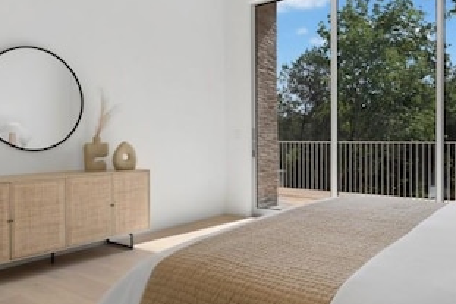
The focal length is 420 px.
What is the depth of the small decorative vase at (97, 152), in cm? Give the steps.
Endpoints: (96, 136), (96, 171)
True size ≈ 28.4 cm
Size in the image = 171 − 136 = 35 px
Depth = focal length × true size ÷ size in the image = 420 × 28.4 ÷ 35 = 340.8 cm
